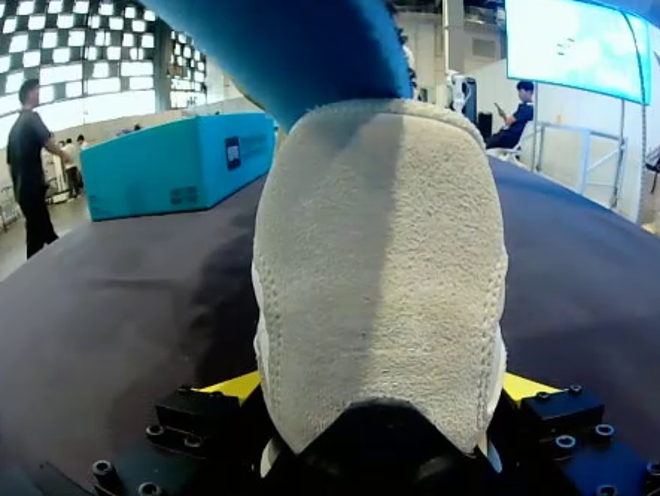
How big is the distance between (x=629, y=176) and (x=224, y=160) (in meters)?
3.571

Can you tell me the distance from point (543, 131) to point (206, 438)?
4278 mm

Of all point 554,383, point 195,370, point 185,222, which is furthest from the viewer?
point 185,222

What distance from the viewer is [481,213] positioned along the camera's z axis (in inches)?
2.24

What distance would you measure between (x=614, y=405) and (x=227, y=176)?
1.807 feet

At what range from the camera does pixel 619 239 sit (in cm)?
26.4

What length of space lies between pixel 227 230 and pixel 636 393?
1.314 ft

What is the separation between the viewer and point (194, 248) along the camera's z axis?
1.049 feet

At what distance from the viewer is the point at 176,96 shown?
5499 millimetres

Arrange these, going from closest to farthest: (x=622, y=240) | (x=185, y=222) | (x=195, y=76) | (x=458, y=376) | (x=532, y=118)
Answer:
(x=458, y=376) < (x=622, y=240) < (x=185, y=222) < (x=532, y=118) < (x=195, y=76)

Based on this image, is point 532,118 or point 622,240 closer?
point 622,240

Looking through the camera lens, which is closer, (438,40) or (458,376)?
(458,376)

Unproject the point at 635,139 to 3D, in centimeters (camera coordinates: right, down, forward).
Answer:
(293.0, -113.0, 185.0)

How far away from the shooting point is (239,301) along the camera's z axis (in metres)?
0.219

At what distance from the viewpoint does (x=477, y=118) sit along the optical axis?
356.0cm

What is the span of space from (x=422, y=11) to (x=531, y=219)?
6551 mm

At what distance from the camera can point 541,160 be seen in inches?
137.84

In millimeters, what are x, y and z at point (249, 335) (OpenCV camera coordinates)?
(-50, 53, 183)

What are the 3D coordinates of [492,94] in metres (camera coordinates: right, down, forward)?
(2.399, -2.407, 3.961)

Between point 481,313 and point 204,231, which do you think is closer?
point 481,313

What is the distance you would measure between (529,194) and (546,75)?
163.4cm

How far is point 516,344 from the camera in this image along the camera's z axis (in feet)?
0.491

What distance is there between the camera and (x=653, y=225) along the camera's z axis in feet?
4.501
